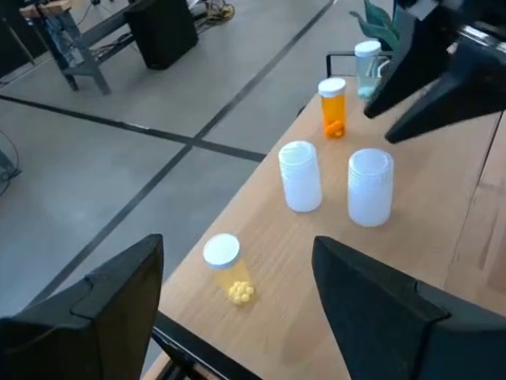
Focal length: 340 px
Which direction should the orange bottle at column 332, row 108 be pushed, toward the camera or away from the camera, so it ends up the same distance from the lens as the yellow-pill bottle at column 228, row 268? Toward the camera.
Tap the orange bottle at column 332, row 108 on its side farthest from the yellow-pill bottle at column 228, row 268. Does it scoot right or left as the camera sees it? Left.
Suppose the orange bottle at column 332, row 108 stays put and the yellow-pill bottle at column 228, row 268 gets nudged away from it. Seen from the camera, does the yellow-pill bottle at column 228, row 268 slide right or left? Left.
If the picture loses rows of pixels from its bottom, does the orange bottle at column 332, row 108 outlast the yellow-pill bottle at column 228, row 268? Yes.
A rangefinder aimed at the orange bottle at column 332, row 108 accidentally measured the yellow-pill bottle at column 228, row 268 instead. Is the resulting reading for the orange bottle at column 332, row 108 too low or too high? Too low.
